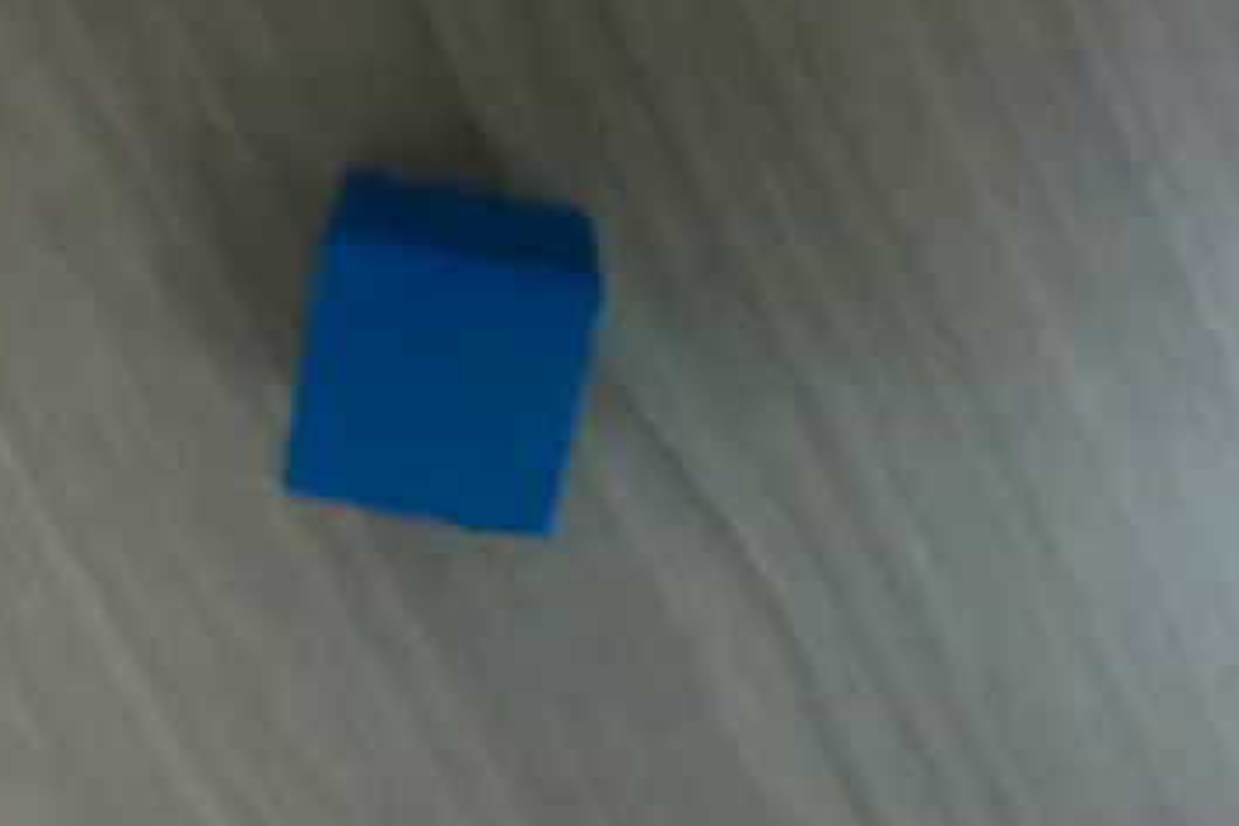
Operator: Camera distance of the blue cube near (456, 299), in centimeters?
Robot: Close to 18.7 centimeters.
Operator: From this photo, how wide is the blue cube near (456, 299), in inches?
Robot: Close to 1.0 inches.
